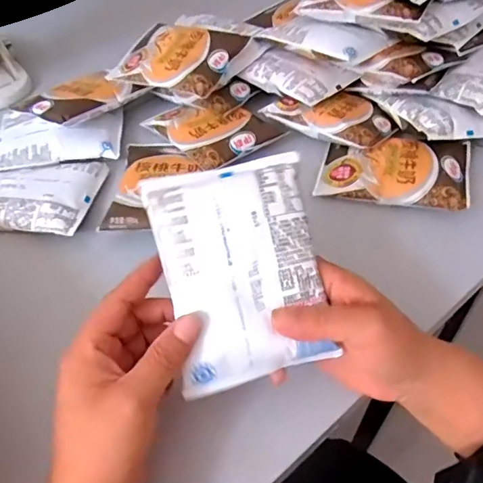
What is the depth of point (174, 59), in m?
0.516
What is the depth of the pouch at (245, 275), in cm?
29.3
